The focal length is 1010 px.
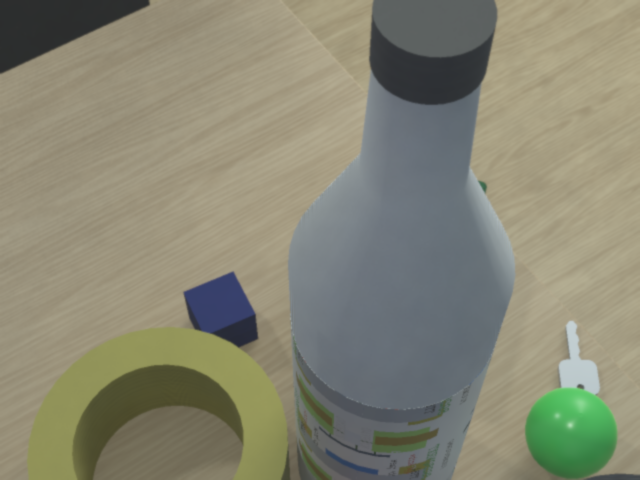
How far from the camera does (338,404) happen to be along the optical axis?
360mm

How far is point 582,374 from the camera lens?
515mm

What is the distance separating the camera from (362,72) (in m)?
1.681

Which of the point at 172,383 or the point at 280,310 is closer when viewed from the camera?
the point at 172,383

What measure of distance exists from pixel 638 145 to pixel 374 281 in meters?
1.395

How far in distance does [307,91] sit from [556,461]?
275 millimetres

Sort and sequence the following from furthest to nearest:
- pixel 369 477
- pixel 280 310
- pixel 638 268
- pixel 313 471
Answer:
pixel 638 268 > pixel 280 310 > pixel 313 471 > pixel 369 477

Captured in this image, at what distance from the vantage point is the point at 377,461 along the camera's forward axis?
39.2 cm

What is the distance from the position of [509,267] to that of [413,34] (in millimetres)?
116

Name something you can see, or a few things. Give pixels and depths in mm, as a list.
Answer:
- bottle [401, 261]: 296 mm
- key [576, 366]: 518 mm

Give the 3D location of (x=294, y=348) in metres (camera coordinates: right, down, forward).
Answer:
(-0.009, 0.040, 0.371)

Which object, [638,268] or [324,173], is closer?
[324,173]

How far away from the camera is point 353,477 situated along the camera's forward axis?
414mm

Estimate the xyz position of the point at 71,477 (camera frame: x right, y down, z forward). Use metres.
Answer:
(-0.108, 0.104, 0.440)

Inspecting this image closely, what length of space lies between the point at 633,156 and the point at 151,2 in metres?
0.857

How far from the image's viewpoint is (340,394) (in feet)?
1.154

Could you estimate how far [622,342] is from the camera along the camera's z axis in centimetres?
141.2

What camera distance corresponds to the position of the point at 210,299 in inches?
20.11
